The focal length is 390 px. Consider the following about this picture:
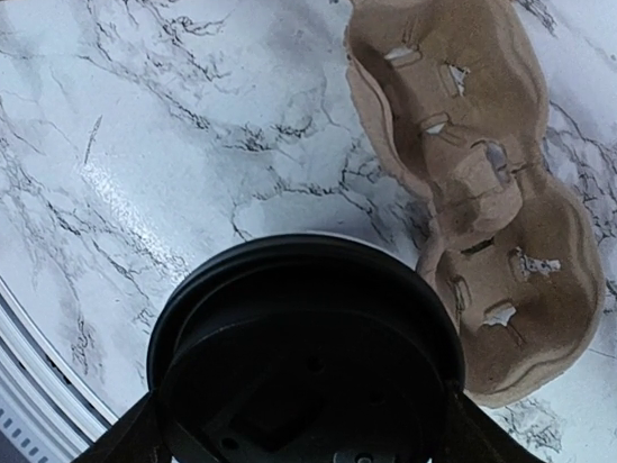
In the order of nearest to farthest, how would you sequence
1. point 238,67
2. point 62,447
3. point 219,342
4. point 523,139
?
point 219,342, point 523,139, point 238,67, point 62,447

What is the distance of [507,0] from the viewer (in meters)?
0.149

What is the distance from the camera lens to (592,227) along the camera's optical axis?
209 millimetres

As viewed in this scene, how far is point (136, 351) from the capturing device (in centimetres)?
21.4

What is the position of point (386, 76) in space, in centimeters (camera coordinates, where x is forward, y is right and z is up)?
(19.2, 4.1, 8.1)

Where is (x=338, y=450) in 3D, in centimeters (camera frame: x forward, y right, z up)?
(8.4, 0.8, -5.3)

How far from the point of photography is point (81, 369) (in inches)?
8.49

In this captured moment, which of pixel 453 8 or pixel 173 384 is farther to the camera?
pixel 453 8

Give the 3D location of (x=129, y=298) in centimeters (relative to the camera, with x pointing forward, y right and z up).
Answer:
(20.9, -10.5, -4.0)

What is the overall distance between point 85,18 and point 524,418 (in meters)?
0.395

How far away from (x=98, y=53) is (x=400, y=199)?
0.196 meters

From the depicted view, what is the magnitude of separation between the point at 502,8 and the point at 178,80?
0.174 m

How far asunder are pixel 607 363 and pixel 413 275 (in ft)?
0.847

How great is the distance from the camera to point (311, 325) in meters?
0.079

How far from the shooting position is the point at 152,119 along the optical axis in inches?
7.74

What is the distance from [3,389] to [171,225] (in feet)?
0.681

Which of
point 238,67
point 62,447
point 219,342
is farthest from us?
point 62,447

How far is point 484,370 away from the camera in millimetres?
184

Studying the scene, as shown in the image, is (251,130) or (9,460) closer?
(251,130)

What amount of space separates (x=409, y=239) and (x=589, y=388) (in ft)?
0.645

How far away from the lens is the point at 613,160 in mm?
203

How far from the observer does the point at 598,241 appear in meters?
0.210

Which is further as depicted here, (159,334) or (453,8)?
(453,8)
